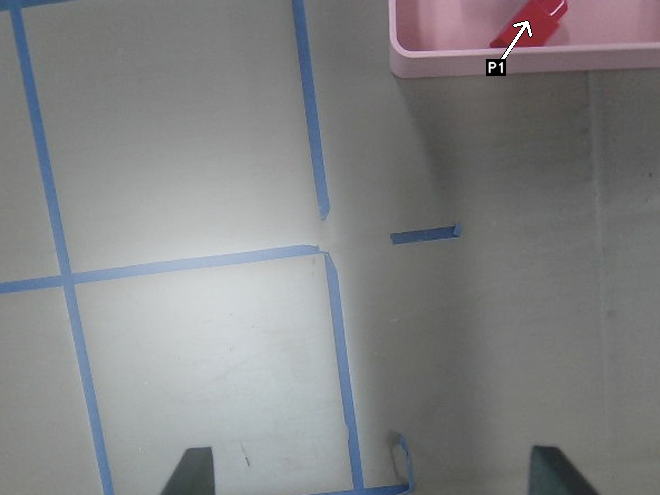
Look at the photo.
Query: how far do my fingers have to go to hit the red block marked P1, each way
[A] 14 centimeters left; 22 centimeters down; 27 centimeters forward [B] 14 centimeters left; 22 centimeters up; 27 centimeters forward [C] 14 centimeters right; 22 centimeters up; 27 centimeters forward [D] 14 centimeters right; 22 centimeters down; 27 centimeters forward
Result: [C] 14 centimeters right; 22 centimeters up; 27 centimeters forward
